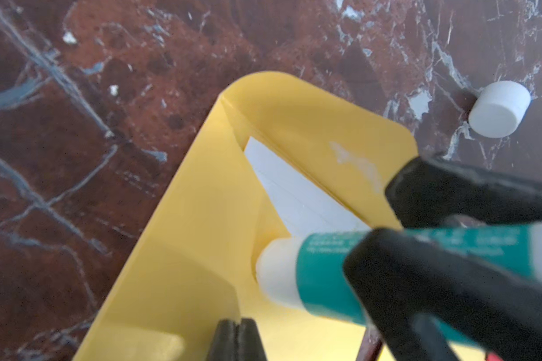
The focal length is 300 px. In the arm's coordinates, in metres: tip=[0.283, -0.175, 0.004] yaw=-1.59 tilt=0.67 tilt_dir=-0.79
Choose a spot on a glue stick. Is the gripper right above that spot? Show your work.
Glue stick: pixel (322, 270)
Where the gripper would land: (228, 326)
Error right in the image ≈ 0.013 m
Error up in the image ≈ 0.025 m
Image right, in the arm's axes = (cos(yaw), sin(yaw)) = (cos(-1.59), sin(-1.59)) = (-0.019, -1.000)
Image up, in the arm's axes = (-sin(yaw), cos(yaw)) = (1.000, -0.019)
Move = error right × image right + error up × image up = 0.013 × (-0.019, -1.000) + 0.025 × (1.000, -0.019) = (0.025, -0.013) m
Target = tip + move = (0.283, -0.175) + (0.025, -0.013) = (0.308, -0.188) m
Length of the move = √(0.025² + (-0.013)²) = 0.028 m
Lined up (within 0.02 m)? 0.028 ≥ 0.02, so no
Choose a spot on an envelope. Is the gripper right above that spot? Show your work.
Envelope: pixel (181, 233)
Where the gripper would land: (228, 326)
Error right in the image ≈ -0.017 m
Error up in the image ≈ 0.032 m
Image right, in the arm's axes = (cos(yaw), sin(yaw)) = (cos(-1.59), sin(-1.59)) = (-0.019, -1.000)
Image up, in the arm's axes = (-sin(yaw), cos(yaw)) = (1.000, -0.019)
Move = error right × image right + error up × image up = -0.017 × (-0.019, -1.000) + 0.032 × (1.000, -0.019) = (0.032, 0.016) m
Target = tip + move = (0.283, -0.175) + (0.032, 0.016) = (0.315, -0.159) m
Length of the move = √(0.032² + 0.016²) = 0.036 m
Lined up (within 0.02 m)? 0.036 ≥ 0.02, so no
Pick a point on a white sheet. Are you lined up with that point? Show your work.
White sheet: pixel (291, 188)
Where the gripper would land: (228, 326)
Error right in the image ≈ 0.027 m
Error up in the image ≈ 0.044 m
Image right, in the arm's axes = (cos(yaw), sin(yaw)) = (cos(-1.59), sin(-1.59)) = (-0.019, -1.000)
Image up, in the arm's axes = (-sin(yaw), cos(yaw)) = (1.000, -0.019)
Move = error right × image right + error up × image up = 0.027 × (-0.019, -1.000) + 0.044 × (1.000, -0.019) = (0.043, -0.028) m
Target = tip + move = (0.283, -0.175) + (0.043, -0.028) = (0.326, -0.203) m
Length of the move = √(0.043² + (-0.028)²) = 0.051 m
Lined up (within 0.02 m)? 0.051 ≥ 0.02, so no
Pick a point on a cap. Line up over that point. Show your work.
Cap: pixel (499, 112)
Where the gripper would land: (228, 326)
Error right in the image ≈ 0.167 m
Error up in the image ≈ 0.079 m
Image right, in the arm's axes = (cos(yaw), sin(yaw)) = (cos(-1.59), sin(-1.59)) = (-0.019, -1.000)
Image up, in the arm's axes = (-sin(yaw), cos(yaw)) = (1.000, -0.019)
Move = error right × image right + error up × image up = 0.167 × (-0.019, -1.000) + 0.079 × (1.000, -0.019) = (0.076, -0.169) m
Target = tip + move = (0.283, -0.175) + (0.076, -0.169) = (0.359, -0.344) m
Length of the move = √(0.076² + (-0.169)²) = 0.185 m
Lined up already (within 0.02 m)? 0.185 ≥ 0.02, so no
